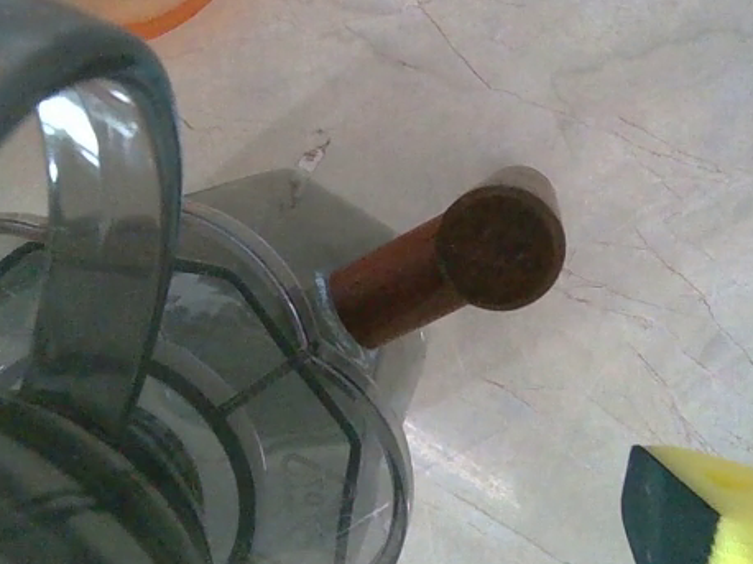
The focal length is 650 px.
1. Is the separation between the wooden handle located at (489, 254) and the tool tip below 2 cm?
no
